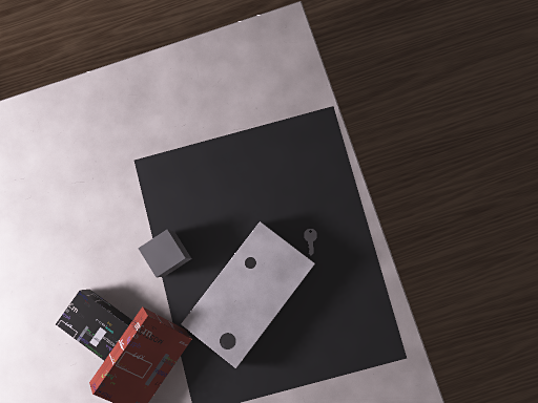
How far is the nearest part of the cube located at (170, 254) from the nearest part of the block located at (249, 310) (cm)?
~4.8 centimeters.
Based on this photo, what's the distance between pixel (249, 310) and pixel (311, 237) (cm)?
~13.3 centimeters.
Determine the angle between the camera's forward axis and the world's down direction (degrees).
~7 deg.
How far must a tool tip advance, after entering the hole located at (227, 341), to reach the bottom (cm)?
~2.3 centimeters.
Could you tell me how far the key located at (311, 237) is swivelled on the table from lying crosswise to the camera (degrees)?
~82 deg.
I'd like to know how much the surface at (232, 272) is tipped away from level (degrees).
~0 deg.
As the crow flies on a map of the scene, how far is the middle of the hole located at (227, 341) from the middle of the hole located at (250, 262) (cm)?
~10.8 centimeters.
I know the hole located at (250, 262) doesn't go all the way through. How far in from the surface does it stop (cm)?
~1.8 centimeters.
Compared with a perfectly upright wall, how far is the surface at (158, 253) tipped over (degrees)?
~90 deg.
